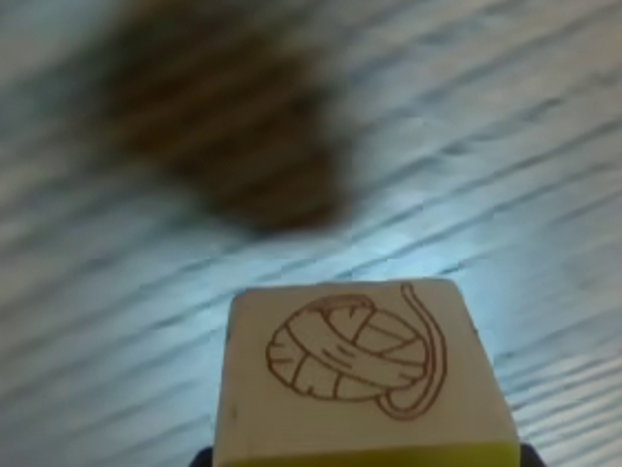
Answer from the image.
Q1. What's the distance between the held block at pixel <364, 432> and the point at <472, 169>? No need to be exact. Tell me briefly.
A1. I get 7 cm.

Q2. Work out which of the point at <472, 169> and the held block at pixel <364, 432> is closer to the camera. Tell me briefly.
A2. The held block at pixel <364, 432> is nearer the lens.

Q3. The point at <71, 18> nearer to the lens than the point at <242, 386>? True or false?
A3. False

Q4. Please compute the straight-line distance between the point at <364, 388> and the point at <71, 18>. No need to be exact. Tell me briefly.
A4. Best guess: 7 cm.

Q5. Tell me the distance from the viewpoint to the point at <530, 211>. No need to be exact. Tell me briefly.
A5. Roughly 13 cm.

Q6. Now find how far the point at <530, 211> is from the point at <242, 386>. No need to be exact. Tell me briefly.
A6. Close to 7 cm.

